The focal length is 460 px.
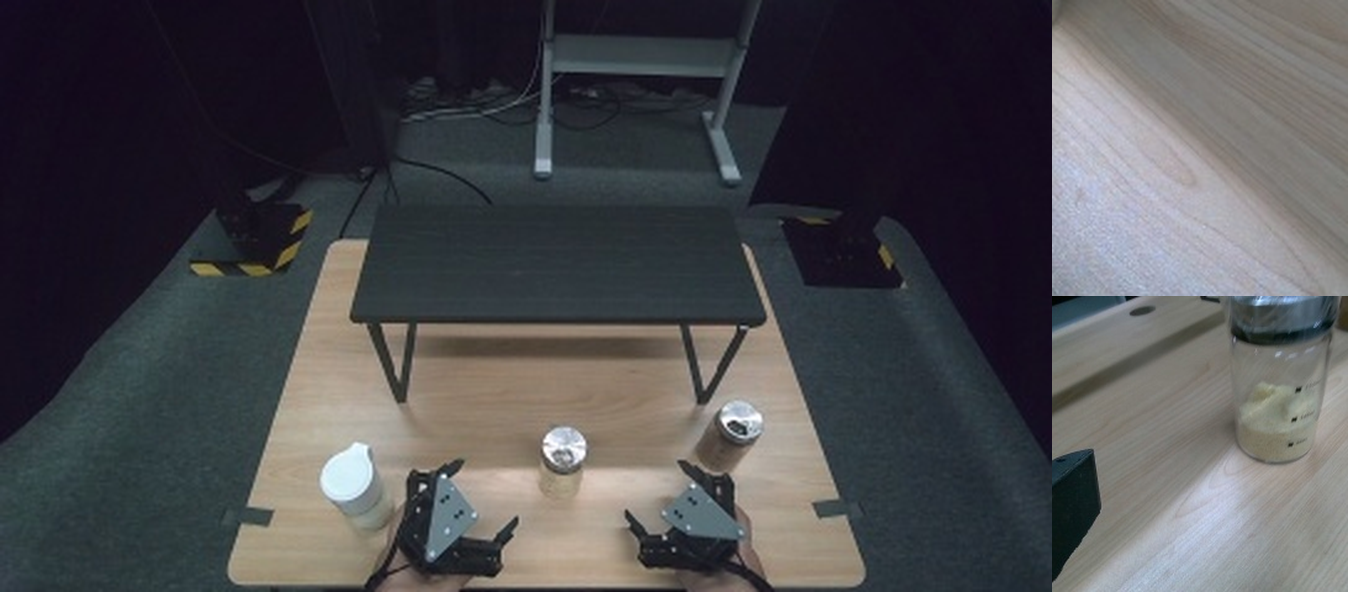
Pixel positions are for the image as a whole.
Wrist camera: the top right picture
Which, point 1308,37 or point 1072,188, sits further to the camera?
point 1308,37

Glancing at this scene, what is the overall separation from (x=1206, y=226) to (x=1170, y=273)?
0.019 metres

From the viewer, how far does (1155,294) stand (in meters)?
0.116

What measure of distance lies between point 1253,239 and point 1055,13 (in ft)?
0.347

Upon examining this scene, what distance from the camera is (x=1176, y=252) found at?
0.125 metres

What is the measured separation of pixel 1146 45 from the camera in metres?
0.176

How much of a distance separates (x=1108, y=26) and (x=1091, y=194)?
0.252ft

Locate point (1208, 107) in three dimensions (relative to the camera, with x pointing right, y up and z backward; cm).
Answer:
(0.3, 1.4, -16.5)

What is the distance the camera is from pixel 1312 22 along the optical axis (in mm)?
226

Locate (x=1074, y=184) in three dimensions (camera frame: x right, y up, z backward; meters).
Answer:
(-0.035, -0.010, -0.128)

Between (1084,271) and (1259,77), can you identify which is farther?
(1259,77)

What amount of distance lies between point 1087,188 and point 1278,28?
0.127m

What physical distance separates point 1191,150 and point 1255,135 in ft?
0.088

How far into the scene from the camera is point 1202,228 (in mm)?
132

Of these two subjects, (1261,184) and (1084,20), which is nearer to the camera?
(1261,184)

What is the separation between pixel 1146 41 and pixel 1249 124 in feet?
0.168

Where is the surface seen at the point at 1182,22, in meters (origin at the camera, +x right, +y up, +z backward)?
(-0.007, 0.053, -0.193)

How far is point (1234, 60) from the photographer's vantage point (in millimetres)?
187

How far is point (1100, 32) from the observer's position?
0.564 feet

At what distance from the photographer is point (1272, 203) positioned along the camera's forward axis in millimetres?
146

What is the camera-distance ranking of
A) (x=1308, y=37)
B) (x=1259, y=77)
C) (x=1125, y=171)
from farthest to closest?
(x=1308, y=37), (x=1259, y=77), (x=1125, y=171)

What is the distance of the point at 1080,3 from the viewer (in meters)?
0.179

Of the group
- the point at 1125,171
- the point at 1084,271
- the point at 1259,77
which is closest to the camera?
the point at 1084,271
